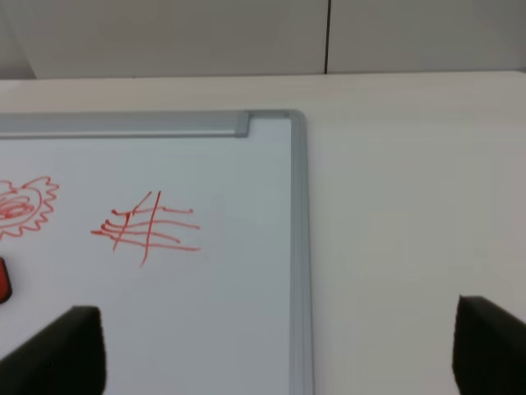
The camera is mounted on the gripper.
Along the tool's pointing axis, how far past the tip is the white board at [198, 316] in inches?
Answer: 10.0 in
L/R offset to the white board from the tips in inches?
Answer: left: 2.0 in
